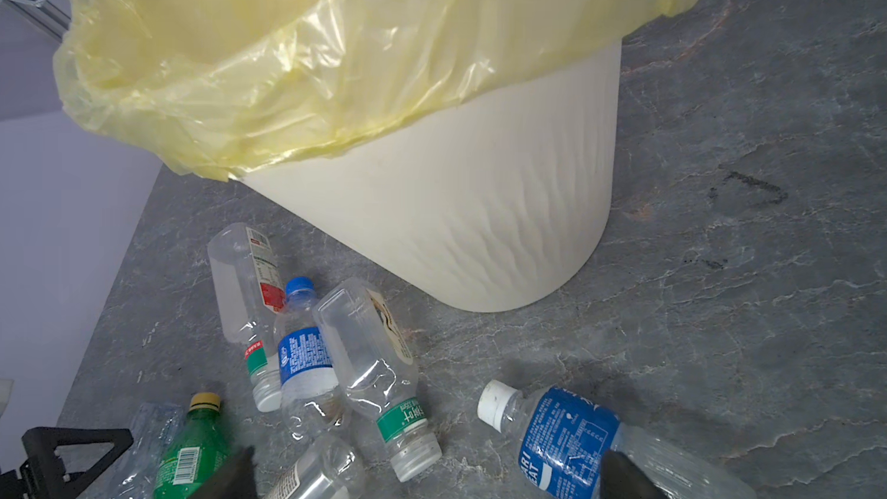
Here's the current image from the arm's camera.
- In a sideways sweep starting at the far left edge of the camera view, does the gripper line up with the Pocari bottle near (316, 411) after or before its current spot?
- before
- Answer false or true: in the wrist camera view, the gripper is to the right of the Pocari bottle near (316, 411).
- true
